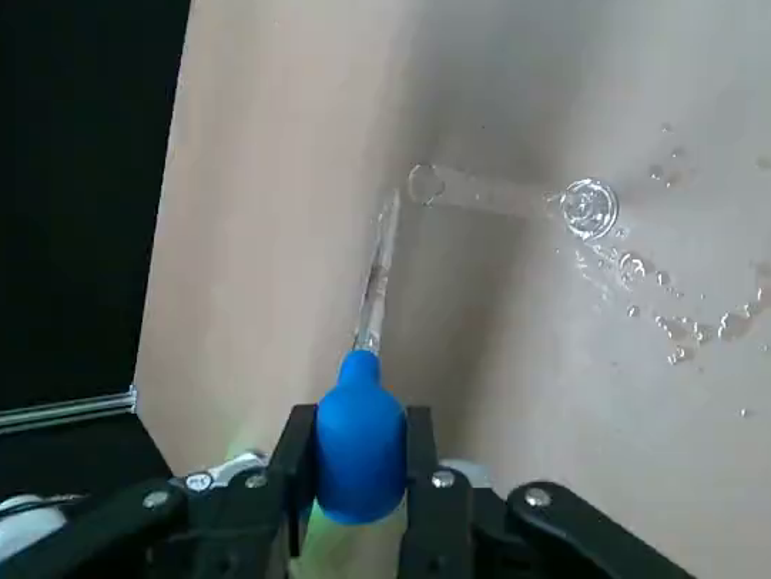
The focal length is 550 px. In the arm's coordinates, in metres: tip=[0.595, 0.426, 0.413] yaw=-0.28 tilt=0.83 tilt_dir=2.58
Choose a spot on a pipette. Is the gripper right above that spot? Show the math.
Pipette: pixel (361, 434)
Going straight down, the gripper lands at: (761, 335)
Gap right in the image ~ 0.017 m, after correcting for the viewing angle (in raw pixels, the point is left of the landing spot)
Gap up in the image ~ 0.006 m, after correcting for the viewing angle (in raw pixels, the point is below the landing spot)
Image right, in the arm's axes = (cos(yaw), sin(yaw)) = (cos(-0.28), sin(-0.28)) = (0.961, -0.276)
Image up, in the arm's axes = (-sin(yaw), cos(yaw)) = (0.276, 0.961)
Move = gap right * image right + gap up * image up = 0.017 * (0.961, -0.276) + 0.006 * (0.276, 0.961) = (0.018, 0.001) m
Target = tip + move = (0.595, 0.426) + (0.018, 0.001) = (0.613, 0.427) m
Distance to move = sqrt(0.018**2 + 0.001**2) = 0.018 m
Lined up (within 0.02 m)? 0.018 < 0.02, so yes
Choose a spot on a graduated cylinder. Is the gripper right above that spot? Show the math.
Graduated cylinder: pixel (429, 187)
Going straight down, the gripper lands at: (761, 335)
Gap right in the image ~ -0.134 m
Gap up in the image ~ 0.110 m
Image right, in the arm's axes = (cos(yaw), sin(yaw)) = (cos(-0.28), sin(-0.28)) = (0.961, -0.276)
Image up, in the arm's axes = (-sin(yaw), cos(yaw)) = (0.276, 0.961)
Move = gap right * image right + gap up * image up = -0.134 * (0.961, -0.276) + 0.110 * (0.276, 0.961) = (-0.098, 0.143) m
Target = tip + move = (0.595, 0.426) + (-0.098, 0.143) = (0.497, 0.569) m
Distance to move = sqrt((-0.098)**2 + 0.143**2) = 0.173 m
Lined up (within 0.02 m)? 0.173 >= 0.02, so no
